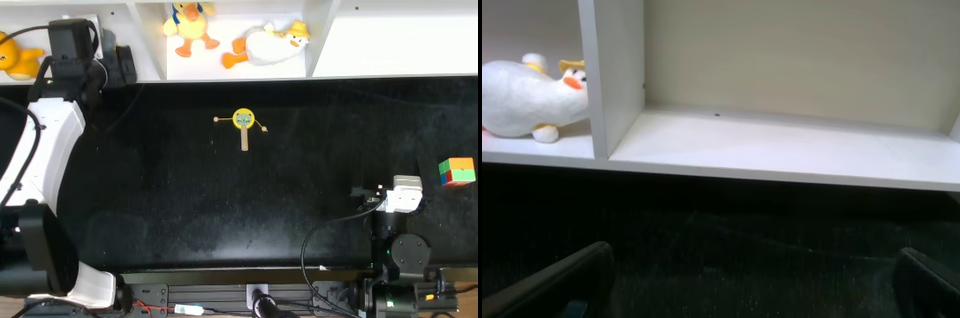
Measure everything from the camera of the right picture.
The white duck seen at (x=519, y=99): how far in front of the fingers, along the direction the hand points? ~20.1 centimeters
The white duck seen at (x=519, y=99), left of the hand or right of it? left
